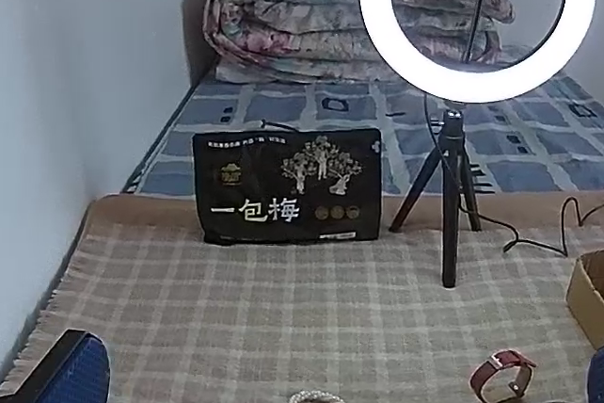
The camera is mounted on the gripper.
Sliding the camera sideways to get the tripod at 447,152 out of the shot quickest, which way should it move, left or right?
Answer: left
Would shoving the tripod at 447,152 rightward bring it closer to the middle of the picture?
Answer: no
